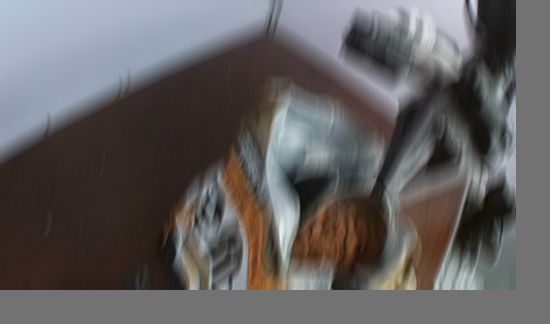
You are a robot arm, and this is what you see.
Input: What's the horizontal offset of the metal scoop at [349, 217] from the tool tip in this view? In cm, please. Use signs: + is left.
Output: -7.7
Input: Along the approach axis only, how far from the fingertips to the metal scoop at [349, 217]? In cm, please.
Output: 9.6
